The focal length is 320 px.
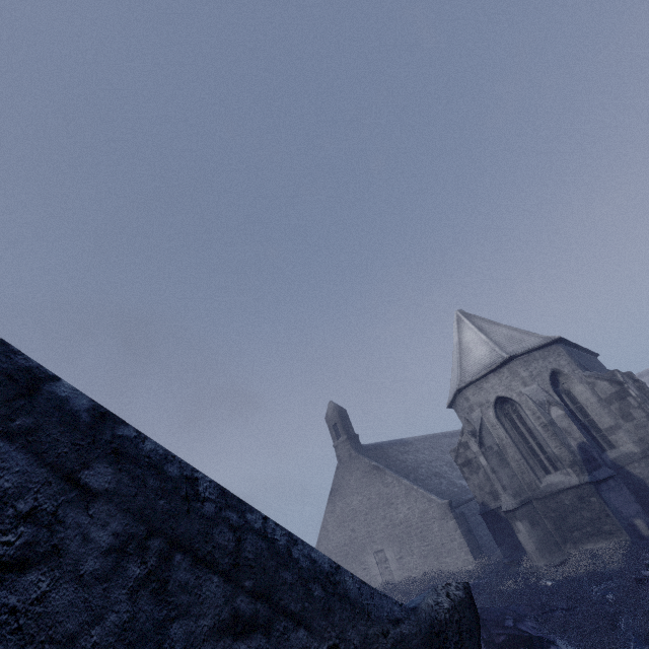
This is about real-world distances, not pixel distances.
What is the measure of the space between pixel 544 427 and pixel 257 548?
15990 millimetres

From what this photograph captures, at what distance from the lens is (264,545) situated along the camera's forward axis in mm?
1378

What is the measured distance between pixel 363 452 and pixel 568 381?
51.1ft

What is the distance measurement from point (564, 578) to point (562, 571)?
3.62ft

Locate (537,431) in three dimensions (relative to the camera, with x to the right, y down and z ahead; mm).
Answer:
(9132, 4577, 13883)

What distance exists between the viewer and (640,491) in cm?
1185

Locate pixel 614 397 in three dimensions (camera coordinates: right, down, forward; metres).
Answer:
(12.01, 3.01, 13.46)

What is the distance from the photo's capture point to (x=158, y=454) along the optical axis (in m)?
1.41

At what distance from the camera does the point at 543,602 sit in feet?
30.2

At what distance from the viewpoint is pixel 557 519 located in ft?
41.8

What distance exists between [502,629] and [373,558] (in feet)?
54.4

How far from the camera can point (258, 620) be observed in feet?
3.86

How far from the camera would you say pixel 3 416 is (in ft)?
3.72

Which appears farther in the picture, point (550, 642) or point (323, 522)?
point (323, 522)

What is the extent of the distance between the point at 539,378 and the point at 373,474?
44.7 feet

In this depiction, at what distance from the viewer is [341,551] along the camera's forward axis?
24.4 metres

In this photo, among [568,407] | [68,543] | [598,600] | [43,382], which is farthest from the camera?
[568,407]

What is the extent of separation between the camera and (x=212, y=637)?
1.08 metres

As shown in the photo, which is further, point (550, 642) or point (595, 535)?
point (595, 535)

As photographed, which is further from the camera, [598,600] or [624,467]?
[624,467]

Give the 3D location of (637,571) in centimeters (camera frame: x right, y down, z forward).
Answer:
(816, 644, 847)

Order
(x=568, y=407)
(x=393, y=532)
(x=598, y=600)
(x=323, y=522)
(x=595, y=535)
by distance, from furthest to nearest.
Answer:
(x=323, y=522), (x=393, y=532), (x=568, y=407), (x=595, y=535), (x=598, y=600)

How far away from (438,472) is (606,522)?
1326cm
